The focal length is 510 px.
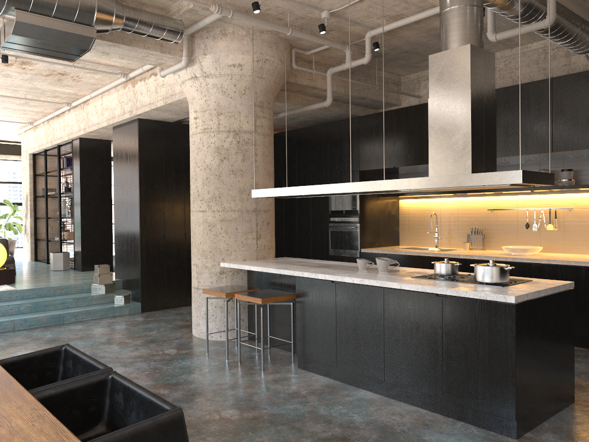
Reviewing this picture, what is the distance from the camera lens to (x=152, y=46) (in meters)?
5.63

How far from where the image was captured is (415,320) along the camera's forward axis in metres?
3.93

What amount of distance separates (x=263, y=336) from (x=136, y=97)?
4481 millimetres

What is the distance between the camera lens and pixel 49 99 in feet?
30.7

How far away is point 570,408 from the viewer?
3.88 m

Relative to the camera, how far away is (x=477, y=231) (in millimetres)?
7439

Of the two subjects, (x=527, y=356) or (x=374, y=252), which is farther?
(x=374, y=252)

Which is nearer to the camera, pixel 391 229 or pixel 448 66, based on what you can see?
pixel 448 66

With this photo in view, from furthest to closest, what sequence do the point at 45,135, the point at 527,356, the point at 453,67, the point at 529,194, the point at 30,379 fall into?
the point at 45,135 → the point at 529,194 → the point at 453,67 → the point at 527,356 → the point at 30,379

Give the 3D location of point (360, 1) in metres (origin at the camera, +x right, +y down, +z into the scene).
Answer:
(0.71, -2.37, 5.51)

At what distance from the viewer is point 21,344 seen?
19.8ft

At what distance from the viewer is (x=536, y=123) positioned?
5919mm

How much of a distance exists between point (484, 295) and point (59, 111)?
9091 millimetres

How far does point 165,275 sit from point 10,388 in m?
6.02

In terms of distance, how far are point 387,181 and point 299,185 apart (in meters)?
4.70

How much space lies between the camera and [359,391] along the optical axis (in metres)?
4.31

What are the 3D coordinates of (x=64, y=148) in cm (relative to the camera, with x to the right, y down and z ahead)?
(-504, -159, 1117)

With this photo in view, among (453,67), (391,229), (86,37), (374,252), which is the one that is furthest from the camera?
(391,229)

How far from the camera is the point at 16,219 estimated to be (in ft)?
48.0

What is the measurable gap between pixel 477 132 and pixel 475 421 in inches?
83.7

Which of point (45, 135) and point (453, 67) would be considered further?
point (45, 135)

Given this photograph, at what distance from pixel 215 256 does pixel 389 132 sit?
3236 mm

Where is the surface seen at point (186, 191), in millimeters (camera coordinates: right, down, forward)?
(-1785, -490, 8440)
